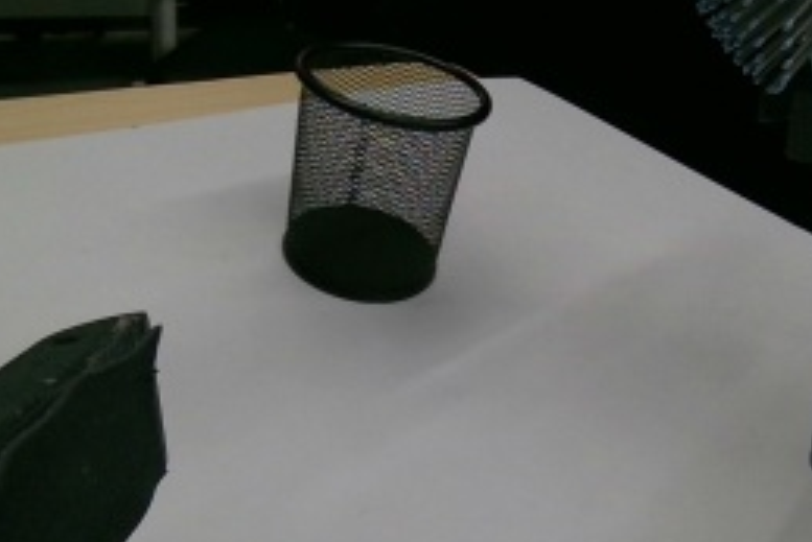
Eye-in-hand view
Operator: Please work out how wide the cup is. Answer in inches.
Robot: 3.0 inches
